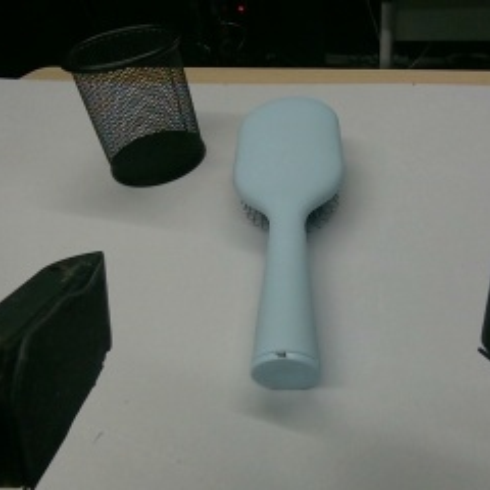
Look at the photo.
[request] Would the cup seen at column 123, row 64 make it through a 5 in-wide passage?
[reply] yes
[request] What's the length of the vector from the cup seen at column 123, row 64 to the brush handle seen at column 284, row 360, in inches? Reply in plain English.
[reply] Roughly 8.7 in.
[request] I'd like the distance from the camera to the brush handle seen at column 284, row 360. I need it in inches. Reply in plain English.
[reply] The brush handle seen at column 284, row 360 sits about 7.2 in away.
